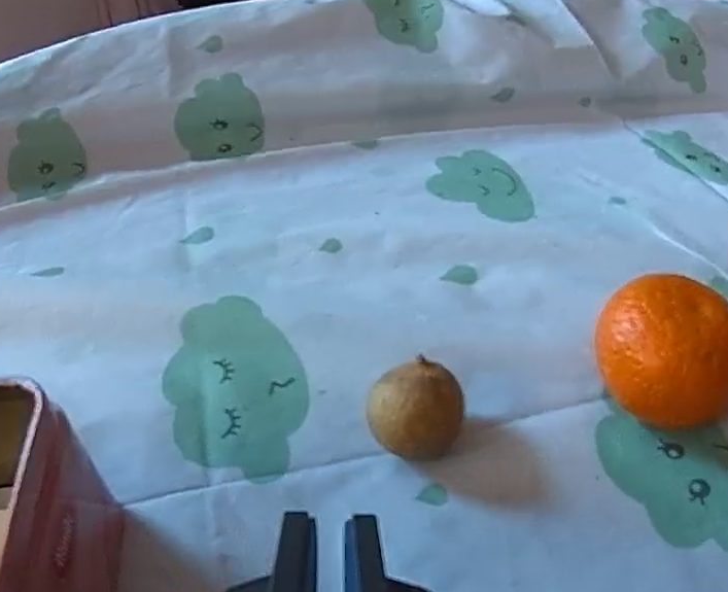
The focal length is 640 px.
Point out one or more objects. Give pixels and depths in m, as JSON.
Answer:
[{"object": "pink tin", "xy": [61, 485], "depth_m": 0.111}, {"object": "rougher mandarin", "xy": [670, 351], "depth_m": 0.145}, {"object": "round table", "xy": [349, 166], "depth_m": 0.287}]

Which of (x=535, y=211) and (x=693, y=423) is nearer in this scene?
(x=693, y=423)

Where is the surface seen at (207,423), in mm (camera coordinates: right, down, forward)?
(-44, 35, 170)

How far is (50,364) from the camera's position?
0.19 m

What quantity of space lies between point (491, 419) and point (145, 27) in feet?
0.93

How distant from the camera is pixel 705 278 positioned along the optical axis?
0.698 ft

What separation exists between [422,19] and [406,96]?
0.06 m

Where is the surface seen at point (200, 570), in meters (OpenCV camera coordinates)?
(-0.039, 0.064, 0.135)

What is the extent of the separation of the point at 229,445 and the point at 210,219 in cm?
11.8

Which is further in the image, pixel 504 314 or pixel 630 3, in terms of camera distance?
pixel 630 3

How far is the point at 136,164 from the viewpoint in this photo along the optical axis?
0.29m

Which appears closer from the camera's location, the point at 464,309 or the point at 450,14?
the point at 464,309

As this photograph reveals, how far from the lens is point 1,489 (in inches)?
5.88

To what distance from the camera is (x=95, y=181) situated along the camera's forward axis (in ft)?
0.94

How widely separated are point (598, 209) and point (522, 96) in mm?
101

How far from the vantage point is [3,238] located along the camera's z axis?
25.1 centimetres

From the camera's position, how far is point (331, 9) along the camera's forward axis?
0.32m

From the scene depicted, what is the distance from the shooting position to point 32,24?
61.67 inches
